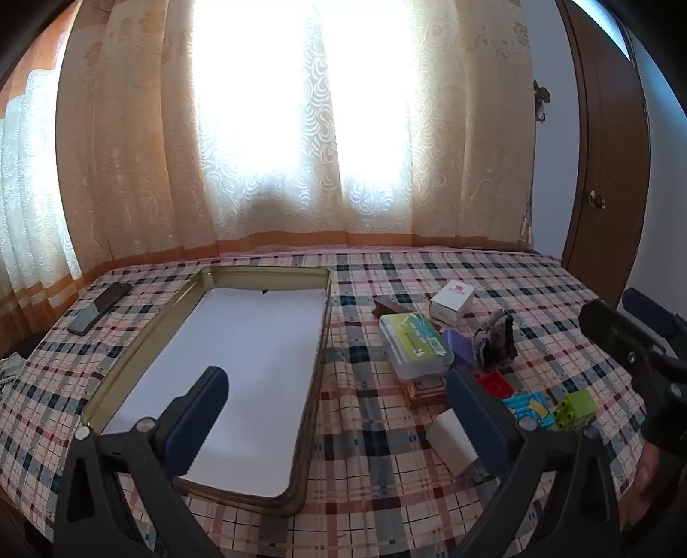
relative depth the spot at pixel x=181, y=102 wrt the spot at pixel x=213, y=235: -17.4 centimeters
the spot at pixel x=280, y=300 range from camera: 35.6 centimeters
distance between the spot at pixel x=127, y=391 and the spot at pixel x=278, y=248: 40.3 centimeters
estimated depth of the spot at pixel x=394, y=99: 38.0 centimeters
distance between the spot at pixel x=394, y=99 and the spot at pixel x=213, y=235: 45.1 centimeters
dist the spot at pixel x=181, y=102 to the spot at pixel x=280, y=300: 41.9 centimeters
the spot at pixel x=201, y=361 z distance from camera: 25.8 centimeters
